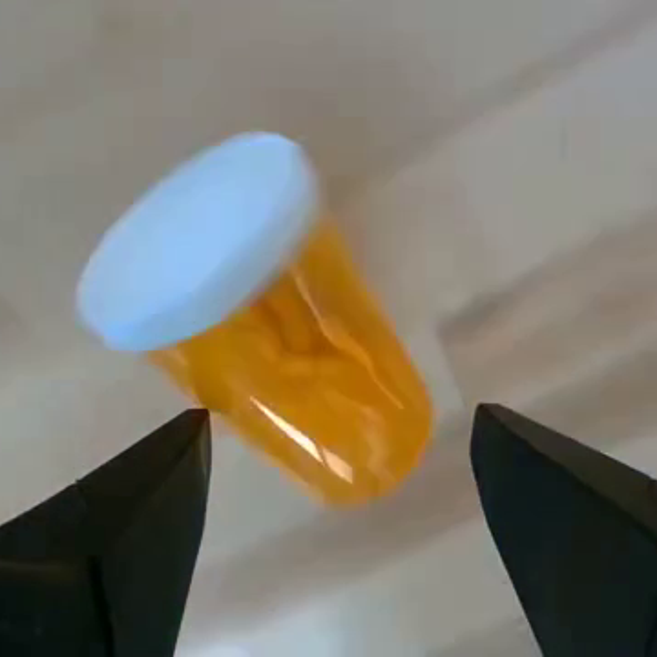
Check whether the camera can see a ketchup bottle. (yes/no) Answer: No
